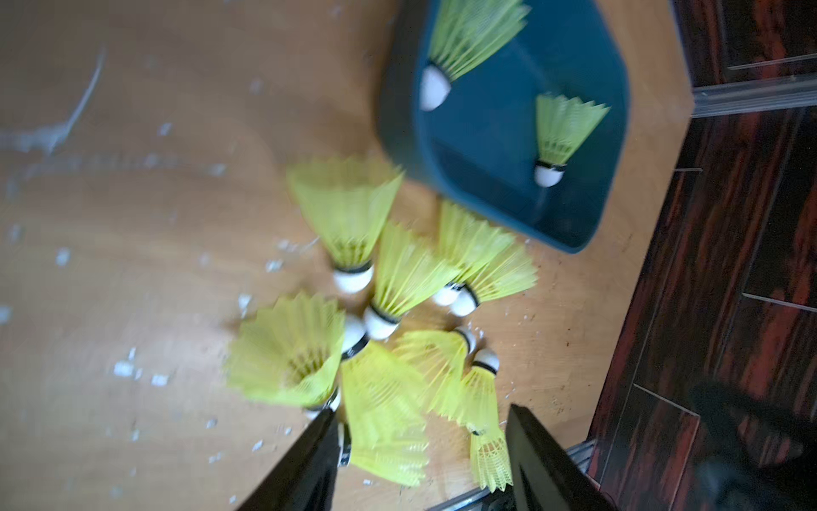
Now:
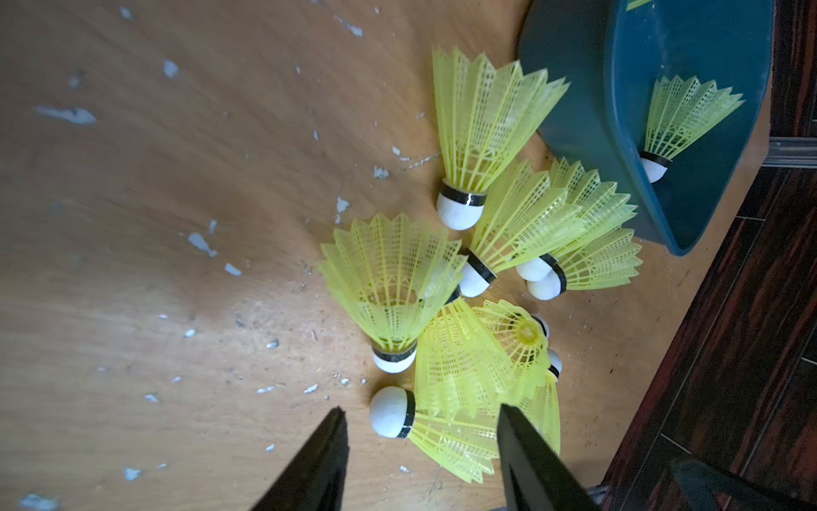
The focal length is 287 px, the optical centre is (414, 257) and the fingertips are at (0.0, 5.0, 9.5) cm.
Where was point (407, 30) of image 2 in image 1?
[265, 153]
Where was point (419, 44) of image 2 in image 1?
[280, 158]
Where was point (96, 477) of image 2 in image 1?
out of view
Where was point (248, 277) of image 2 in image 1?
[174, 380]
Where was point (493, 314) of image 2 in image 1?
[414, 341]
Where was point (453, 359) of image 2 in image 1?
[379, 391]
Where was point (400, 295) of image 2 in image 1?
[317, 354]
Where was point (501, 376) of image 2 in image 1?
[423, 394]
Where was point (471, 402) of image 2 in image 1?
[400, 423]
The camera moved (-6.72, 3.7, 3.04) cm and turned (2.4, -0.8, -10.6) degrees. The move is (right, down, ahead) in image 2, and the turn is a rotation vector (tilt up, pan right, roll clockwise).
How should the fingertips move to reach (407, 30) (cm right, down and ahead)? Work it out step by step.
In image 1: (265, 153)
Lens distortion: small
With the camera's turn undone = (265, 153) rotated by (-2.4, 0.8, 10.6) degrees = (292, 142)
Parallax in x = 292 - 407 = -115 px
Pixels from centre = 292 - 414 = -122 px
Depth = (focal length · move right - pixels from centre · move ahead) / parallax = (287 · (-6.72) - (-122) · 3.04) / (-115) = (-1928.64 - (-370.88)) / (-115) = -1557.76 / (-115) = 13.5 cm
Right of the camera ≈ -0.4 cm
Down from the camera ≈ -10.0 cm
Offset = (right, down, depth) - fingertips = (-0.4, -10.0, 13.5) - (0.0, 5.0, 9.5) = (-0.4, -15.0, 4.0) cm
Would the fingertips close on that exact spot? no
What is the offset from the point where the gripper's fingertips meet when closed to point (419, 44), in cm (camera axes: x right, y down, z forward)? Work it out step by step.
In image 1: (280, 158)
Lens distortion: small
With the camera's turn undone = (280, 158) rotated by (-2.4, 0.8, 10.6) degrees = (306, 150)
Parallax in x = 306 - 419 = -113 px
Pixels from centre = 306 - 414 = -108 px
Depth = (focal length · move right - pixels from centre · move ahead) / parallax = (287 · (-6.72) - (-108) · 3.04) / (-113) = (-1928.64 - (-328.32)) / (-113) = -1600.32 / (-113) = 14.2 cm
Right of the camera ≈ 0.2 cm
Down from the camera ≈ -9.9 cm
Offset = (right, down, depth) - fingertips = (0.2, -9.9, 14.2) - (0.0, 5.0, 9.5) = (0.2, -14.9, 4.7) cm
Would the fingertips close on that exact spot? no
